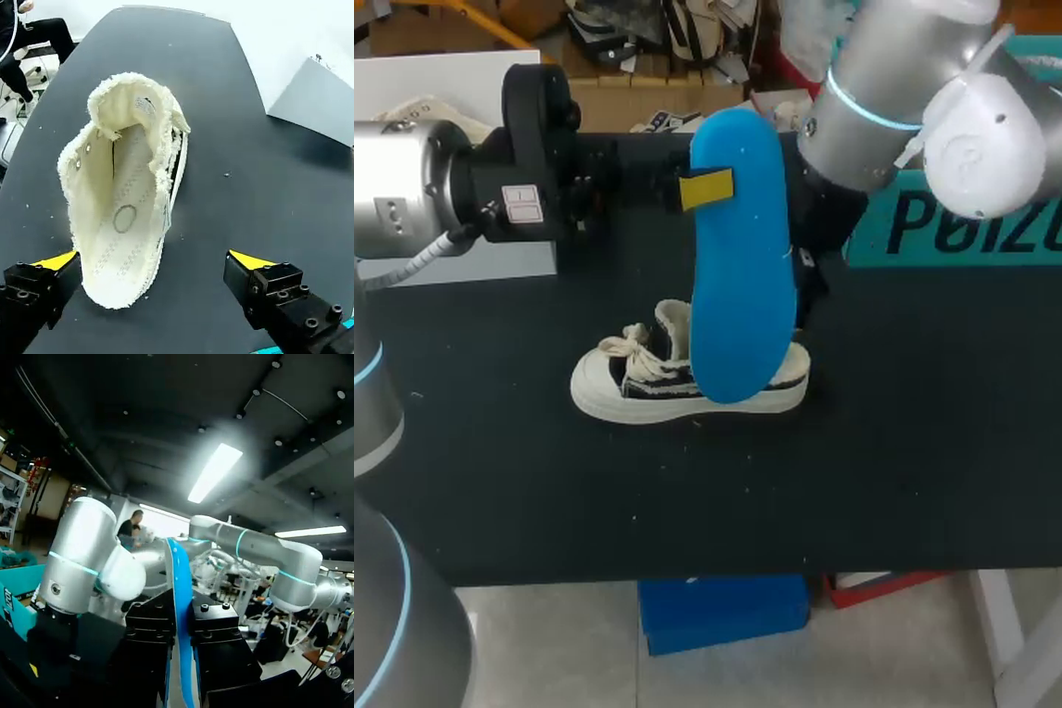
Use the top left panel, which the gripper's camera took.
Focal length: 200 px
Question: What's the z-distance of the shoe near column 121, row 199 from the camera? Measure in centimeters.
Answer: 21 cm

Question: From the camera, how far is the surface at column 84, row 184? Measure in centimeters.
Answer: 15 cm

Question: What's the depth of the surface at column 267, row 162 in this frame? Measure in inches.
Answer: 11 in

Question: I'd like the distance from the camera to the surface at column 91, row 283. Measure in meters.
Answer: 0.16 m

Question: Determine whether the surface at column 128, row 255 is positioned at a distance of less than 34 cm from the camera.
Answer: yes

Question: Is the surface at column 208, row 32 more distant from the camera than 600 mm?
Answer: no

